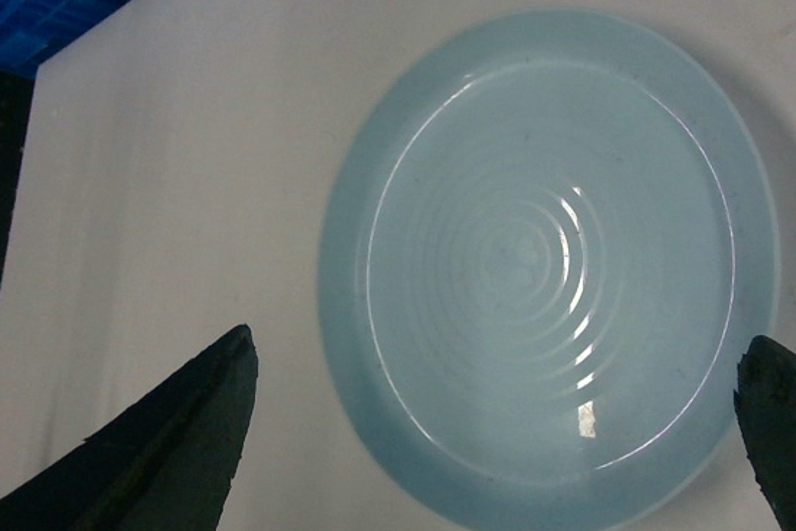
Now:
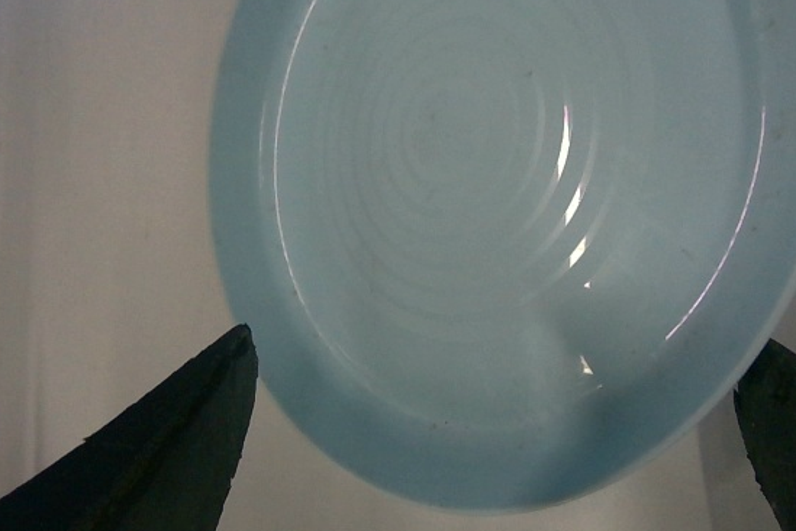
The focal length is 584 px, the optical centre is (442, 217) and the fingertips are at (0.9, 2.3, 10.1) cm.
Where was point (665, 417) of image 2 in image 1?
[663, 484]
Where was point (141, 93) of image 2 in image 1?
[238, 180]
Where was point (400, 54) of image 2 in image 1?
[478, 199]
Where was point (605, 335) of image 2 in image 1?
[621, 424]
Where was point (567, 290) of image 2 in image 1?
[596, 390]
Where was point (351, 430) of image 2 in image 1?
[428, 477]
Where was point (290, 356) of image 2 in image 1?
[377, 415]
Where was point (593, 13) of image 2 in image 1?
[624, 200]
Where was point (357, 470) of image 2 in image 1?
[436, 509]
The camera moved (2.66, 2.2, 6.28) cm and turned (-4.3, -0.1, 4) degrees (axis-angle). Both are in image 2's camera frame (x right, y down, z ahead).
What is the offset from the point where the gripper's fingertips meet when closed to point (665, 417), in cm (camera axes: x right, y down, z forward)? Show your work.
In image 1: (663, 484)
Lens distortion: small
Corrected for the turn = (663, 484) rotated by (4.3, 0.1, -4) degrees = (674, 417)
Disparity in x = 674 - 665 = 9 px, too small to triangulate
Depth by eye: about 10.7 cm
Right of the camera = (x - centre x) * depth / focal length = (665 - 442) * 10.7 / 584 = 4.1 cm
Down from the camera = (y - centre y) * depth / focal length = (417 - 217) * 10.7 / 584 = 3.7 cm
Offset = (right, down, depth) - fingertips = (4.1, 3.7, 10.7) - (0.9, 2.3, 10.1) = (3.2, 1.4, 0.6) cm
If I closed now, would that point be between the fingertips? maybe
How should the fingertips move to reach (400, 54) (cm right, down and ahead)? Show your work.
In image 1: (478, 199)
Lens distortion: small
Corrected for the turn = (478, 199) rotated by (4.3, 0.1, -4) degrees = (476, 152)
Disparity in y = 152 - 54 = 98 px
Pixels from centre = 152 - 217 = -65 px
Depth = (focal length * move down - pixels from centre * move ahead) / disparity = (584 * 2.2 - (-65) * 6.28) / 98 = (1284.8 - (-408.2)) / 98 = 1693 / 98 = 17.3 cm
Right of the camera = (x - centre x) * depth / focal length = (400 - 442) * 17.3 / 584 = -1.2 cm
Down from the camera = (y - centre y) * depth / focal length = (54 - 217) * 17.3 / 584 = -4.8 cm
Offset = (right, down, depth) - fingertips = (-1.2, -4.8, 17.3) - (0.9, 2.3, 10.1) = (-2.1, -7.1, 7.2) cm
If I closed now, would that point be between the fingertips? no
